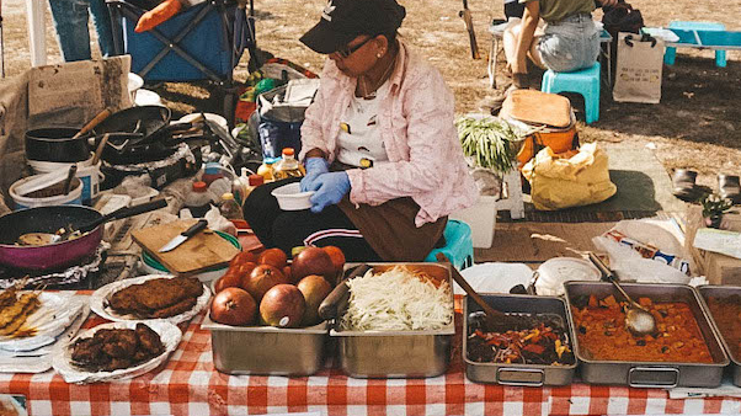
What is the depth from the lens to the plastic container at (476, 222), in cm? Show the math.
Opposite edges: (480, 195), (480, 248)
Real size across the view ~ 31.5 cm
Size in pixels = 248 - 195 = 53 px
Focal length ~ 950 px
Distance from the camera = focal length * real size / size in pixels = 950 * 31.5 / 53 = 564.6 cm
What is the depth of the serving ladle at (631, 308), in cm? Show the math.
Opposite edges: (587, 255), (655, 330)
Real size across the view ~ 39.0 cm
Size in pixels = sqrt((655 - 587)**2 + (330 - 255)**2) = 101 px
Distance from the camera = focal length * real size / size in pixels = 950 * 39.0 / 101 = 366.8 cm
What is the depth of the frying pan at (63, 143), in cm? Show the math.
Opposite edges: (24, 148), (92, 148)
Real size across the view ~ 38.6 cm
Size in pixels = 92 - 24 = 68 px
Distance from the camera = focal length * real size / size in pixels = 950 * 38.6 / 68 = 539.3 cm
